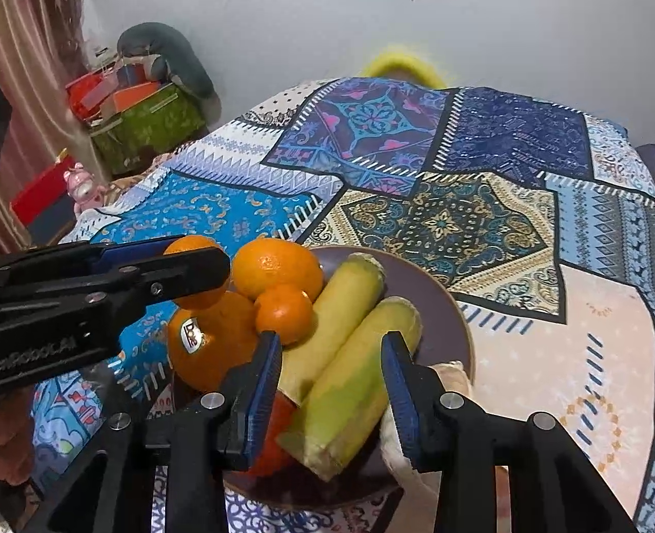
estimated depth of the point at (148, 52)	104.3 cm
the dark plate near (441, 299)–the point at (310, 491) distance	14.3 cm
